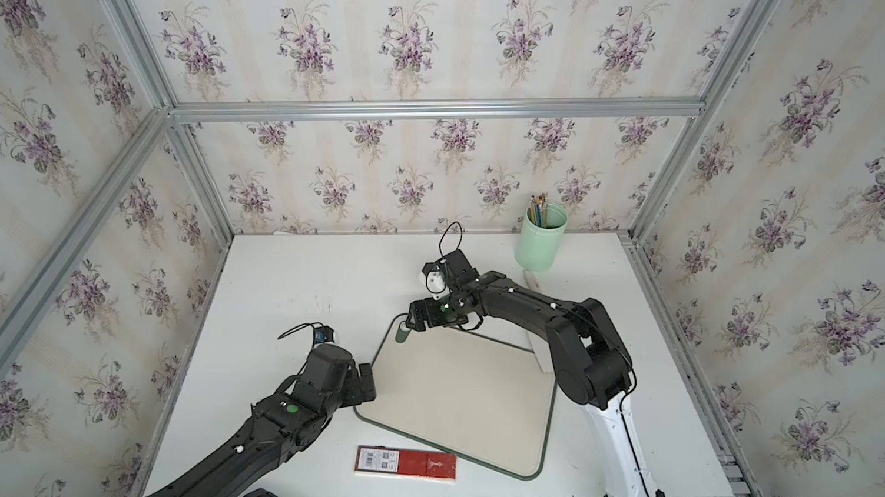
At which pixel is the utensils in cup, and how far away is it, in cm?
(538, 205), 105.0 cm
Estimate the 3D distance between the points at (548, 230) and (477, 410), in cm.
46.6
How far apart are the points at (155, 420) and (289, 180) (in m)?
0.65
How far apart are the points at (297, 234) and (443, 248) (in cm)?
57.4
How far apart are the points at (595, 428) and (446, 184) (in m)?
0.73
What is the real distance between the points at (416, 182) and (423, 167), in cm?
4.6
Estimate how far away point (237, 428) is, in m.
0.55
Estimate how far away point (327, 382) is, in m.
0.65
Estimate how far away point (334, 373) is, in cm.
65.4
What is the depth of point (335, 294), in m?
1.10
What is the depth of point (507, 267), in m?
1.15
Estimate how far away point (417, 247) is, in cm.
123.0
